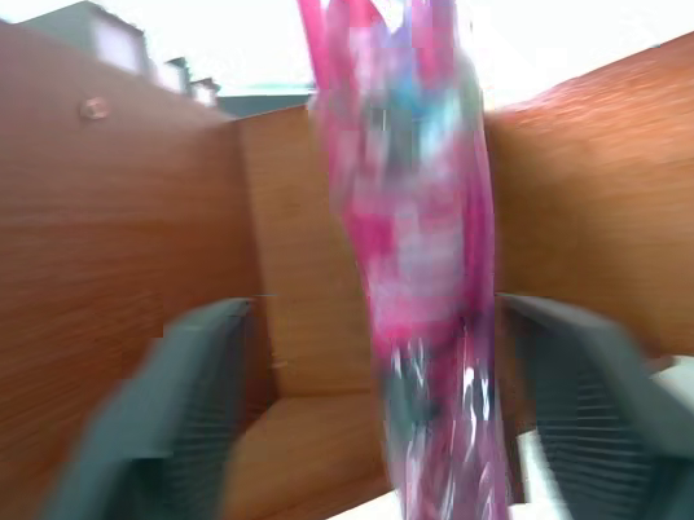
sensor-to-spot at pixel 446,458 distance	10 cm
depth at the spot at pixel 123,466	6 cm
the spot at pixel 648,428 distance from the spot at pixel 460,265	4 cm
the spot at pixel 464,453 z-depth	10 cm
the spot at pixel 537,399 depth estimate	9 cm
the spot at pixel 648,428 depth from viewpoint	7 cm
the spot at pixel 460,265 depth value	10 cm
